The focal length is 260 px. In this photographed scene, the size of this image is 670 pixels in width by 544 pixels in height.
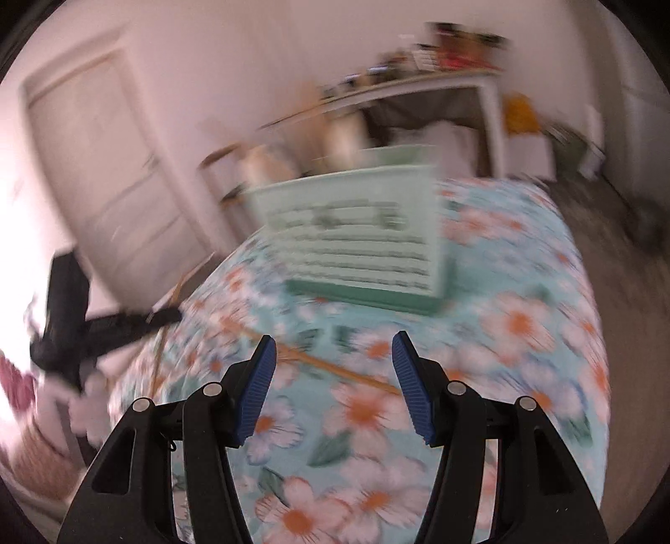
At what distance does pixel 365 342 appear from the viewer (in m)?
0.223

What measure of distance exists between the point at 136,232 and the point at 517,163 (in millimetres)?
2584

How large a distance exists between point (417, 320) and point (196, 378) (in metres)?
0.241

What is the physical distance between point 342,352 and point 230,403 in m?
0.157

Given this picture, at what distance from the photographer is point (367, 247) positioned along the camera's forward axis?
216mm

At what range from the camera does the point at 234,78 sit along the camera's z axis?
1471 mm

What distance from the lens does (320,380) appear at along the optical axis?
20.4 cm

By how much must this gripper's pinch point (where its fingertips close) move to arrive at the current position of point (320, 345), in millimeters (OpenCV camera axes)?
(-12, 27, 106)

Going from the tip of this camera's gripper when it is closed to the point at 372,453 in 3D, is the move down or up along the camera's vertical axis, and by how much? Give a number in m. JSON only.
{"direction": "down", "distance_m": 0.083}

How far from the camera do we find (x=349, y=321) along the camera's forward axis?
0.247 m

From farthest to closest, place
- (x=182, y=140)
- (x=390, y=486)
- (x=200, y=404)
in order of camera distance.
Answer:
1. (x=182, y=140)
2. (x=390, y=486)
3. (x=200, y=404)

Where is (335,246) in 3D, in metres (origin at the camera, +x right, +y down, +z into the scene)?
(0.004, -0.028, 0.236)

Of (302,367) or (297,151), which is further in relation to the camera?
(297,151)

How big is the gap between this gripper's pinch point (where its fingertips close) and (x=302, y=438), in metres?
0.096

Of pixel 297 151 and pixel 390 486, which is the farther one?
pixel 297 151

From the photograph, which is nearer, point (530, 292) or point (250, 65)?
point (530, 292)

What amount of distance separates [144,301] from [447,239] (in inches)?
76.60

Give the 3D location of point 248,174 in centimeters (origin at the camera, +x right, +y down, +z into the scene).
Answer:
(-8.8, -10.8, 24.9)

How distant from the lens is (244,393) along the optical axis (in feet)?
0.256

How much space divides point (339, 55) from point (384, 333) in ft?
8.630

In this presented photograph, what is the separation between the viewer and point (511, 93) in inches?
46.44

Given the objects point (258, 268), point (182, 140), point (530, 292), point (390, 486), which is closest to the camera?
point (390, 486)

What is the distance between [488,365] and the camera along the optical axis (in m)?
0.155

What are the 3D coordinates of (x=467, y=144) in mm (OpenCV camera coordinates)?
(778, -763, 1192)

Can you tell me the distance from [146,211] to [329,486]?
1.934 metres

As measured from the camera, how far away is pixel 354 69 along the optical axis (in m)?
1.810

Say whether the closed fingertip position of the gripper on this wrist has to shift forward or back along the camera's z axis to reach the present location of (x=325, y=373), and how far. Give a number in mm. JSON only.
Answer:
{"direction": "forward", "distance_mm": 79}
